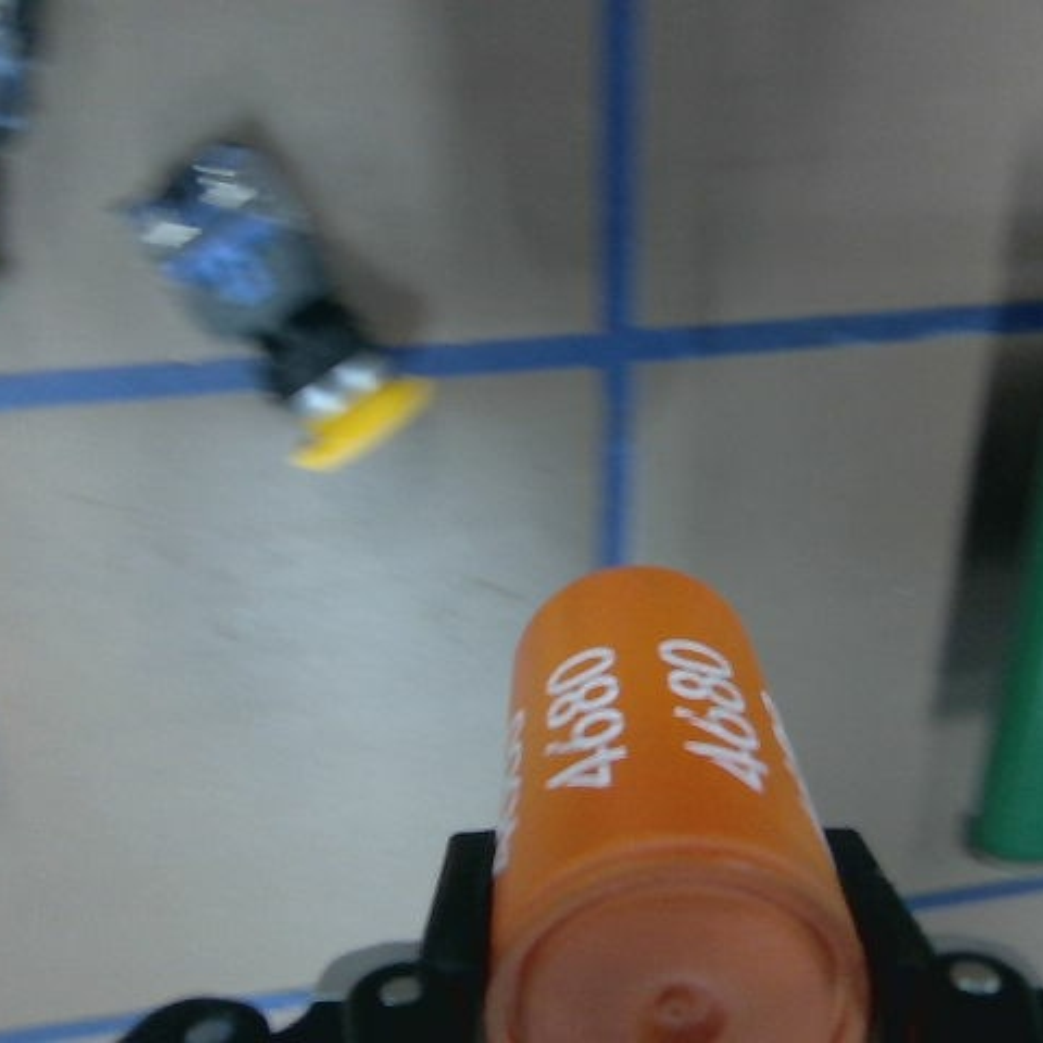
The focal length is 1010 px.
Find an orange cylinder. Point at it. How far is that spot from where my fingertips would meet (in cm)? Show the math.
Where the fingertips would meet: pixel (651, 886), depth: about 16.0 cm
Orange cylinder: pixel (670, 911), depth: about 11.5 cm
Ahead = object depth - fingertip depth = 11.5 - 16.0 = -4.5 cm
Right of the fingertips: about -0.1 cm
Down from the fingertips: about -1.4 cm
Distance = sqrt(ahead^2 + right^2 + down^2) = sqrt((-4.5)^2 + (-0.1)^2 + (-1.4)^2) = 4.7 cm
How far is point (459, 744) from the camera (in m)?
0.34
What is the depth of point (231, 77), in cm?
25.3
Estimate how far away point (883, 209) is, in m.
0.29
